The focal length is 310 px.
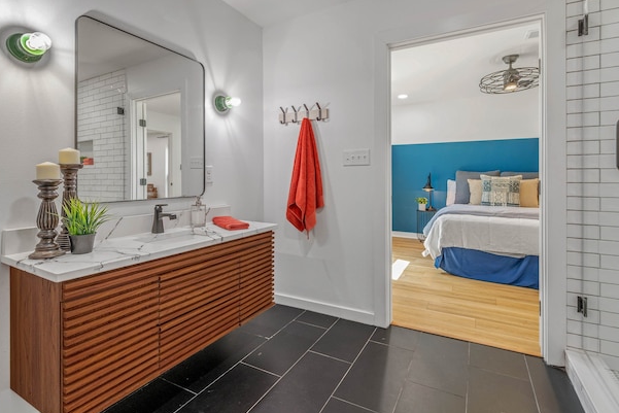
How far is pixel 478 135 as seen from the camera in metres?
5.25

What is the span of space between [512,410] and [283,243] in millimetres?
1891

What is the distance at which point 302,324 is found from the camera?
2347 millimetres

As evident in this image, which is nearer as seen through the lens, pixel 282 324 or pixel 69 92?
pixel 69 92

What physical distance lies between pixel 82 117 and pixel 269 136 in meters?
1.46

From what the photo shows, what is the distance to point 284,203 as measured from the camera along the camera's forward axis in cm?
273

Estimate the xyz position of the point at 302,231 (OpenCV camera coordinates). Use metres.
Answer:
(-0.06, 0.21, 2.63)

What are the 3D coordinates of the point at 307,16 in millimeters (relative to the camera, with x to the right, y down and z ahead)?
(-15, -1570, 2550)

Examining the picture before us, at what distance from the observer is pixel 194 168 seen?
2.16 metres

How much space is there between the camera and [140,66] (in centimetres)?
182

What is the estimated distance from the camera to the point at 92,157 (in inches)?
63.1

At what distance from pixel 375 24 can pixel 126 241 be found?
2.21 metres

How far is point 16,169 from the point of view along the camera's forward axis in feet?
4.37

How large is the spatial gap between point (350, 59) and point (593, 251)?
2.00 meters

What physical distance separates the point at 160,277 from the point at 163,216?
1.89 ft

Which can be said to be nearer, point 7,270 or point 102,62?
point 7,270

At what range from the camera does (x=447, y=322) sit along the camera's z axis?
7.74ft

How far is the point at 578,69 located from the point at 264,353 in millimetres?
2481

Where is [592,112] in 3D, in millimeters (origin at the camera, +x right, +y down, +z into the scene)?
(1550, -512, 1653)

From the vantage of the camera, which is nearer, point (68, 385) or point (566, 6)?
point (68, 385)

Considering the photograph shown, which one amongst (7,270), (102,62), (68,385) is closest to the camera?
(68,385)

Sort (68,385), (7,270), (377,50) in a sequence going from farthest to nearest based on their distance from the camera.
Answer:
(377,50), (7,270), (68,385)

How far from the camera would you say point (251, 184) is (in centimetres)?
269
